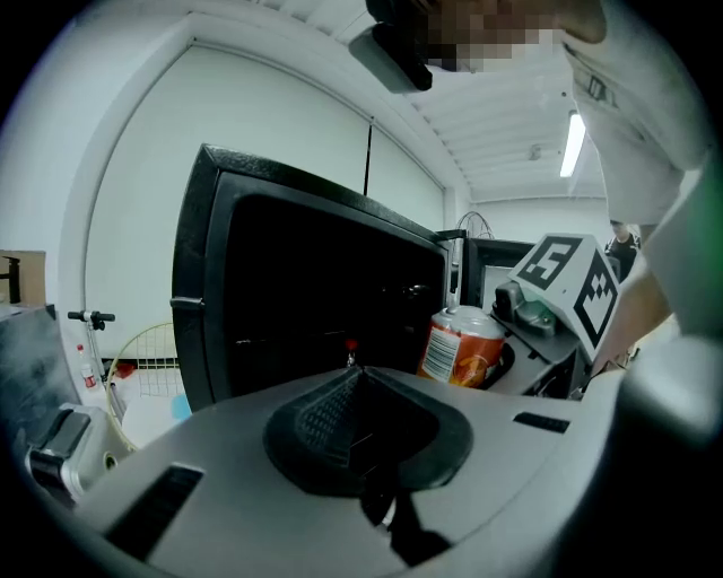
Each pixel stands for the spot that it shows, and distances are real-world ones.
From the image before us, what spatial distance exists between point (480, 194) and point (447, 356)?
3684 mm

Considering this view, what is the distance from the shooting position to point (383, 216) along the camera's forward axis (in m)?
0.187

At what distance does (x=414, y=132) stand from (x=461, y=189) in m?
1.463

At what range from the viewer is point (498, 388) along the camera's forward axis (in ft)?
0.293

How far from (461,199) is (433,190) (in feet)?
2.451

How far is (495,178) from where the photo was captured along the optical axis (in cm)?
209.9

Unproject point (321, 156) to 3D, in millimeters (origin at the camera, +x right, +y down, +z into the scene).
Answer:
(-295, -951, 1025)

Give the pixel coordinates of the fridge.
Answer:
[305, 281]

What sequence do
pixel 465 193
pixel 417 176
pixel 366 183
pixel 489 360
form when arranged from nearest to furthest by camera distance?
pixel 489 360 → pixel 366 183 → pixel 417 176 → pixel 465 193

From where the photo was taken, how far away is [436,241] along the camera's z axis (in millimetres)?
264

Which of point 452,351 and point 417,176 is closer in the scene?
point 452,351

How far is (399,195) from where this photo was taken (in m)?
1.639

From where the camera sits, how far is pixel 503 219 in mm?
2448

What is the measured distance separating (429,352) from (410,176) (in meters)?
2.164

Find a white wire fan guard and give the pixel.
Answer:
(147, 350)

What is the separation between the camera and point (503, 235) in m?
2.478

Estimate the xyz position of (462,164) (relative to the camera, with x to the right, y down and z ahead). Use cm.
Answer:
(149.2, -186.4, 199.8)

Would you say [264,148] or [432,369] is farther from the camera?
[264,148]

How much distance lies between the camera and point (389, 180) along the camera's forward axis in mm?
1508
